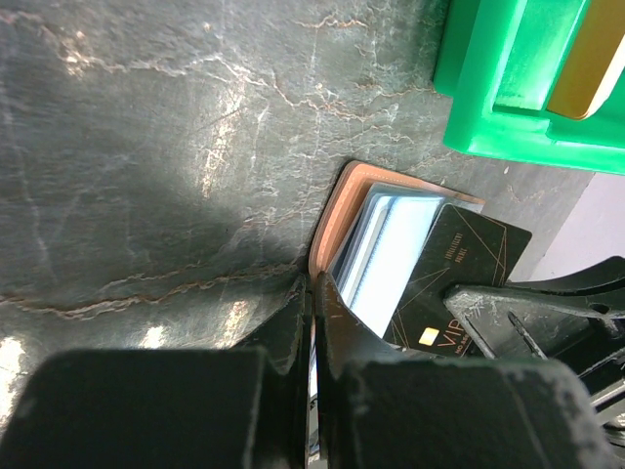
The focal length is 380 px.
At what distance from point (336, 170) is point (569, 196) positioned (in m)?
0.550

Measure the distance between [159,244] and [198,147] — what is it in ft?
0.088

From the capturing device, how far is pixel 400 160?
0.160m

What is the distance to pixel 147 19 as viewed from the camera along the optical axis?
0.232 ft

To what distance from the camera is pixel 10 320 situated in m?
0.079

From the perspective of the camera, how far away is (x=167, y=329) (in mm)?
113

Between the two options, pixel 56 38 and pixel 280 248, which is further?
pixel 280 248

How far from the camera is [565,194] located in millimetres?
510

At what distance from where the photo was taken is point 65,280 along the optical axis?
8.4 centimetres

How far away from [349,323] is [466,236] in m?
0.125

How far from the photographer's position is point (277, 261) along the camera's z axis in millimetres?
134

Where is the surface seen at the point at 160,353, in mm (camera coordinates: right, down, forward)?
(-15, 11, 36)

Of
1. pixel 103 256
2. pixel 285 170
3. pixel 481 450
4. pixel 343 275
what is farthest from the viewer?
pixel 343 275

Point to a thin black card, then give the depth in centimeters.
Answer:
(459, 258), 20.2 centimeters

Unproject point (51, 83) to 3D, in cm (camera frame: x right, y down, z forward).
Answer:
(-4.6, -2.6, 6.5)

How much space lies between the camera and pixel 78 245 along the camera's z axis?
0.269ft

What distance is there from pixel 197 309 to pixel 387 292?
3.76 inches
